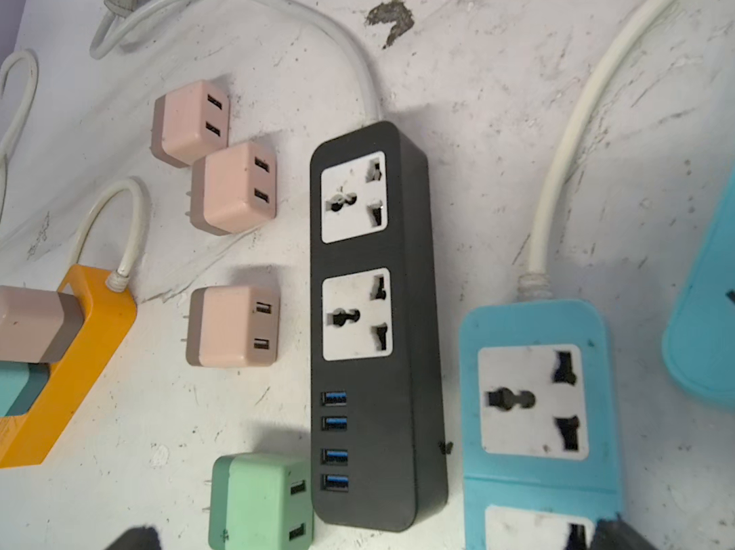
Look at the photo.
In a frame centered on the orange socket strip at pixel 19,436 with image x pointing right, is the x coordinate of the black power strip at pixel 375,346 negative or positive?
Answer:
Positive.
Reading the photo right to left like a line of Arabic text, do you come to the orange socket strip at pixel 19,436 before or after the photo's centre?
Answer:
After.
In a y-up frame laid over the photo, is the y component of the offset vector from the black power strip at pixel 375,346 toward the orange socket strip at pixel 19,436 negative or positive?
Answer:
Negative.
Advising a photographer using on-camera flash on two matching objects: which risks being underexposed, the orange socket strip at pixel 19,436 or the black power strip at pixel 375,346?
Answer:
The orange socket strip.
